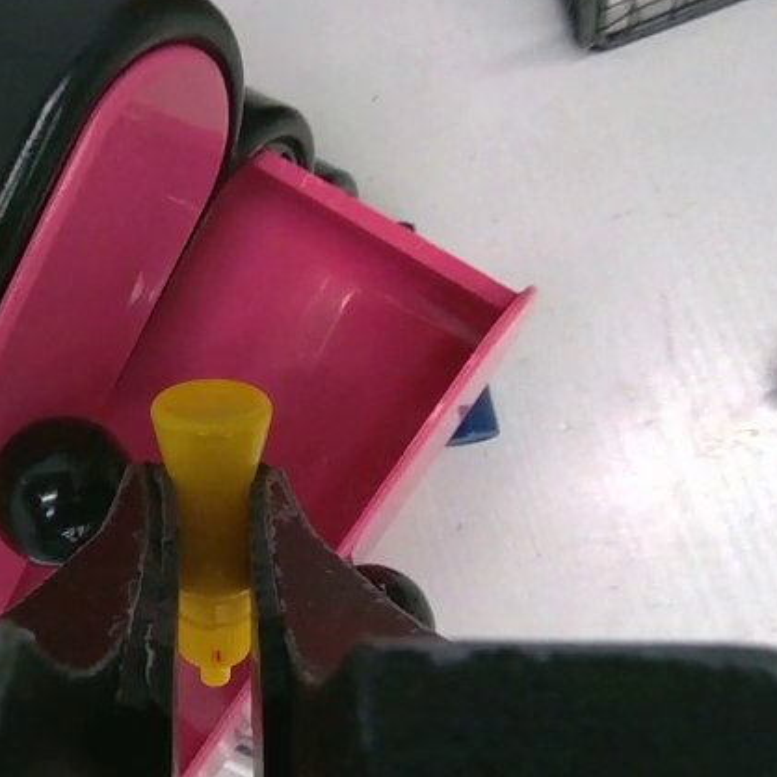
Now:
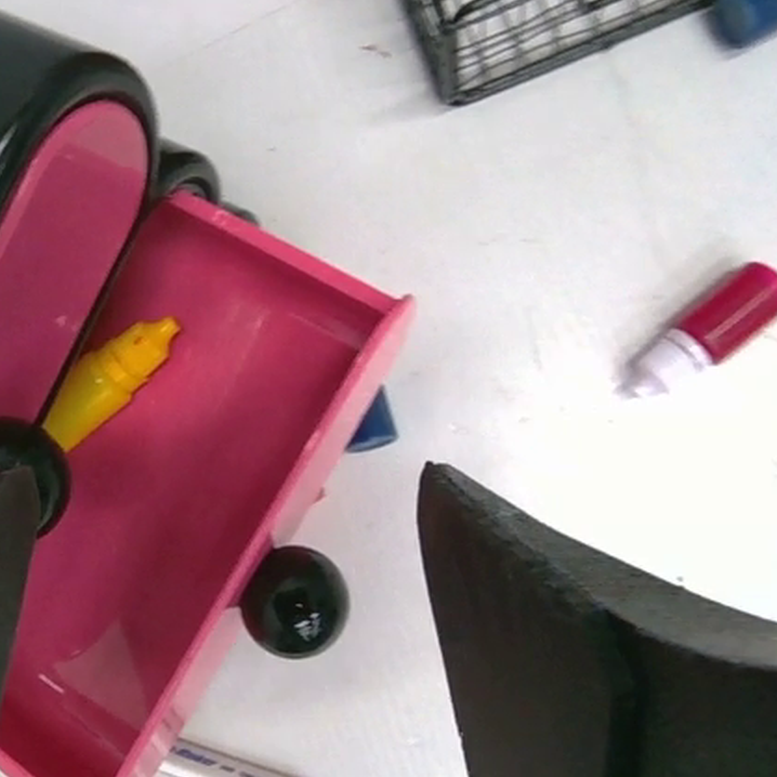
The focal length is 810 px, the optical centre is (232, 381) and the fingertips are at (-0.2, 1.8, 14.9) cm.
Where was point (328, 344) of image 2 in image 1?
[429, 333]
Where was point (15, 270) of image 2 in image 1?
[72, 249]
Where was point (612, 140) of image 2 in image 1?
out of view
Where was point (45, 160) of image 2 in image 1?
[106, 120]
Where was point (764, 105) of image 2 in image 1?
out of view
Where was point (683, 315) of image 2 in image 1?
out of view
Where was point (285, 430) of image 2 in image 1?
[374, 426]
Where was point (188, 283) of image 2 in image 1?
[270, 254]
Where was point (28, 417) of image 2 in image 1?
[91, 415]
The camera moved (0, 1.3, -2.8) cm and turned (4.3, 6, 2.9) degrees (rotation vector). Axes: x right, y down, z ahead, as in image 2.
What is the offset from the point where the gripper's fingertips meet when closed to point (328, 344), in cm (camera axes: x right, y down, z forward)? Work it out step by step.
Match in image 1: (429, 333)
Lens distortion: small
With the camera's turn undone = (429, 333) rotated by (-4.3, -6, -2.9) degrees = (340, 387)
Parallax in y = 387 - 344 = 43 px
Pixels from centre = 387 - 381 = 6 px
Depth = (focal length · move down - pixels from centre · move ahead) / parallax = (810 · 1.3 - 6 · (-2.8)) / 43 = (1053 - (-16.8)) / 43 = 1069.8 / 43 = 24.9 cm
Right of the camera = (x - centre x) · depth / focal length = (328 - 232) · 24.9 / 810 = 3.0 cm
Down from the camera = (y - centre y) · depth / focal length = (344 - 381) · 24.9 / 810 = -1.1 cm
From the fingertips = (right, down, depth) - fingertips = (3.0, -1.1, 24.9) - (-0.2, 1.8, 14.9) = (3.2, -2.9, 10.0) cm
Between the fingers? no
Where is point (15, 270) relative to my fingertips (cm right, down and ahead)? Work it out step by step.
Match in image 1: (72, 249)
Lens distortion: small
With the camera's turn undone = (72, 249) rotated by (-4.3, -6, -2.9) degrees = (-22, 319)
Parallax in y = 319 - 270 = 49 px
Pixels from centre = 319 - 381 = -62 px
Depth = (focal length · move down - pixels from centre · move ahead) / parallax = (810 · 1.3 - (-62) · (-2.8)) / 49 = (1053 - 173.6) / 49 = 879.4 / 49 = 17.9 cm
Right of the camera = (x - centre x) · depth / focal length = (15 - 232) · 17.9 / 810 = -4.8 cm
Down from the camera = (y - centre y) · depth / focal length = (270 - 381) · 17.9 / 810 = -2.5 cm
From the fingertips = (right, down, depth) - fingertips = (-4.8, -2.5, 17.9) - (-0.2, 1.8, 14.9) = (-4.6, -4.3, 3.0) cm
Between the fingers? no
